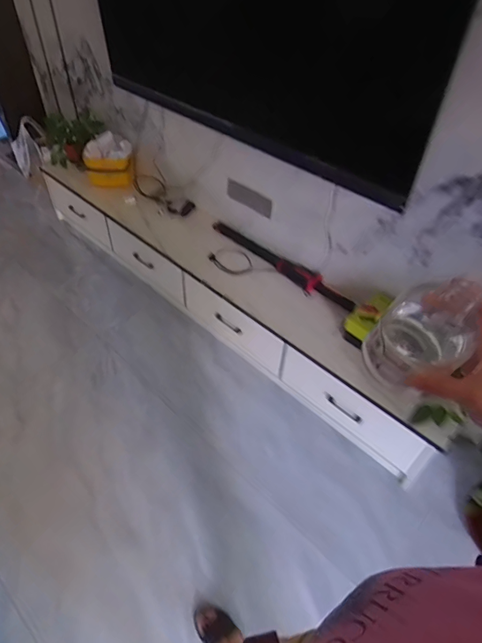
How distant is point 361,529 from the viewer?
1.385m

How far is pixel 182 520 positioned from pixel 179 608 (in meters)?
0.243

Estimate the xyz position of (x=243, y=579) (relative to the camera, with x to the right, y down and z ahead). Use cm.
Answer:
(0.9, 78.5, 127.4)

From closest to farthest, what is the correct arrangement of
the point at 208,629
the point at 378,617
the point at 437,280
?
the point at 378,617 < the point at 208,629 < the point at 437,280

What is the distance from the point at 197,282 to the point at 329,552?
108.9 cm

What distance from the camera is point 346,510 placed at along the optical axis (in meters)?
1.421

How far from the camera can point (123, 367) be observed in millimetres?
1785

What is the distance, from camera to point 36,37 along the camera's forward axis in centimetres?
222.3

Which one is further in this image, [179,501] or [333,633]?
[179,501]

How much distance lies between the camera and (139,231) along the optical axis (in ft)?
6.191

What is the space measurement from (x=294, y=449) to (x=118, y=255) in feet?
4.257

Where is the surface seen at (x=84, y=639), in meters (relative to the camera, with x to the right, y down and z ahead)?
(-0.433, 0.883, 1.162)

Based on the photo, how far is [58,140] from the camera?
2161 mm

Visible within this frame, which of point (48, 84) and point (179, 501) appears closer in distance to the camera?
point (179, 501)

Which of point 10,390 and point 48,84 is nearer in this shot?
point 10,390

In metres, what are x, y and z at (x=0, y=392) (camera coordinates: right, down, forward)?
(-0.950, 0.280, 1.652)

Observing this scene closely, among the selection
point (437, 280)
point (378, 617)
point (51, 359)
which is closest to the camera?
point (378, 617)

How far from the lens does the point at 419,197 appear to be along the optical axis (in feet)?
4.164

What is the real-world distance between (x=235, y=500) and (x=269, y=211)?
110.7 centimetres

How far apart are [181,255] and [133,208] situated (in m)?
0.418

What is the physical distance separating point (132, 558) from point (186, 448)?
0.379m

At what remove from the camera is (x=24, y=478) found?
5.043 ft

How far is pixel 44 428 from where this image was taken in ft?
5.419
